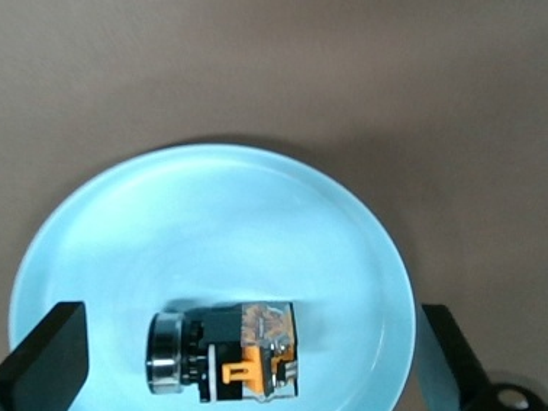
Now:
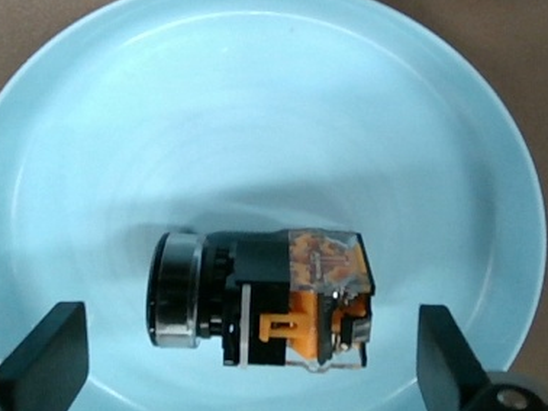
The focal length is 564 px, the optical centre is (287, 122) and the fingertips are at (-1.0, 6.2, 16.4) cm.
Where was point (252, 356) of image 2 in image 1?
[219, 394]
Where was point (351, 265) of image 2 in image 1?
[283, 325]
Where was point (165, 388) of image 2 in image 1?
out of view
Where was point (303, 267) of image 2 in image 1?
[250, 330]
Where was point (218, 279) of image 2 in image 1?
[193, 343]
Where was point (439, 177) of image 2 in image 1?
[347, 270]
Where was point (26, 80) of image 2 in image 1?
[61, 216]
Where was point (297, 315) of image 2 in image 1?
[248, 363]
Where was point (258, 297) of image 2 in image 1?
[220, 352]
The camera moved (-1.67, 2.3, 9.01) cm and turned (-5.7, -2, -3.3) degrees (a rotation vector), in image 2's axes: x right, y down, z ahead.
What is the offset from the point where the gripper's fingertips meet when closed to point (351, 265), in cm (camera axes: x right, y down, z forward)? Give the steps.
In image 1: (283, 325)
Lens distortion: small
With the camera's turn undone = (283, 325) rotated by (5.7, 2, 3.3) degrees = (293, 264)
Parallax in x = 293 - 351 = -58 px
Pixels from centre = 293 - 287 = 6 px
Depth = (focal length * move right - pixels from centre * move ahead) / parallax = (564 * (-1.67) - 6 * 9.01) / (-58) = (-941.88 - 54.06) / (-58) = -995.94 / (-58) = 17.2 cm
Right of the camera = (x - centre x) * depth / focal length = (351 - 287) * 17.2 / 564 = 2.0 cm
Down from the camera = (y - centre y) * depth / focal length = (265 - 122) * 17.2 / 564 = 4.4 cm
Offset = (right, down, depth) - fingertips = (2.0, 4.4, 17.2) - (-1.0, 6.2, 16.4) = (3.0, -1.8, 0.8) cm
Between the fingers? maybe
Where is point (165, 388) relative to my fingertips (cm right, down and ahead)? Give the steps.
In image 1: out of view, so can't triangulate
Depth ≈ 21.2 cm
Right of the camera = (x - centre x) * depth / focal length = (165 - 287) * 21.2 / 564 = -4.6 cm
Down from the camera = (y - centre y) * depth / focal length = (388 - 122) * 21.2 / 564 = 10.0 cm
Offset = (right, down, depth) - fingertips = (-4.6, 10.0, 21.2) - (-1.0, 6.2, 16.4) = (-3.6, 3.8, 4.8) cm
Between the fingers? no
